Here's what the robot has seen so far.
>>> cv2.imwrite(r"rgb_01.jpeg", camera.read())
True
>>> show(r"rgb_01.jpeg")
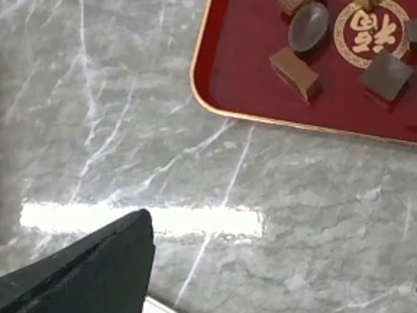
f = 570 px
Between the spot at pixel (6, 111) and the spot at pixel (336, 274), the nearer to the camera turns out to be the spot at pixel (336, 274).
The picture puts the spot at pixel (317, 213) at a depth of 383 mm.
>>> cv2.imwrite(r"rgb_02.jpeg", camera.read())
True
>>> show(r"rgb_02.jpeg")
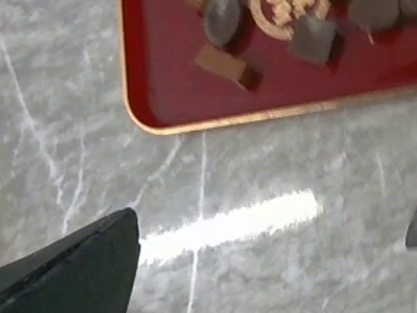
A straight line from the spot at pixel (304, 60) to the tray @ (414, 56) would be 72 mm long.
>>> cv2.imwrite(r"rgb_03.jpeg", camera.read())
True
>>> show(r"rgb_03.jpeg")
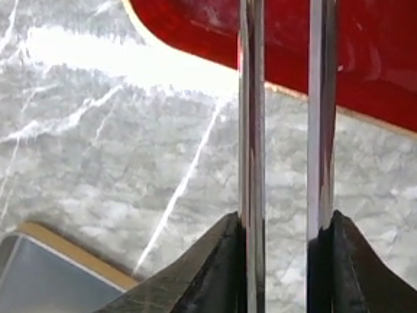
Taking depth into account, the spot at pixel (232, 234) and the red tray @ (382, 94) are 120 mm apart.
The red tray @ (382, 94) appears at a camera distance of 221 mm.
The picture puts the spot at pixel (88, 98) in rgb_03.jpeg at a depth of 271 mm.
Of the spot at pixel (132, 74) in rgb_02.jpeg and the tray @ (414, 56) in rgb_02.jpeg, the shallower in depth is the tray @ (414, 56) in rgb_02.jpeg.
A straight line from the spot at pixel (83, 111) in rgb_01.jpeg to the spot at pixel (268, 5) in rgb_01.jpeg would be 160 mm long.
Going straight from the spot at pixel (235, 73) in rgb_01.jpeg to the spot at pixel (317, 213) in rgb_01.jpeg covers 118 mm.
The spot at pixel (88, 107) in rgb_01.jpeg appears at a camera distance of 448 mm.
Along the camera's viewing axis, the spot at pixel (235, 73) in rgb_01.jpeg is 417 mm out.
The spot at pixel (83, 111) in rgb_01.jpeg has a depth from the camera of 448 mm.
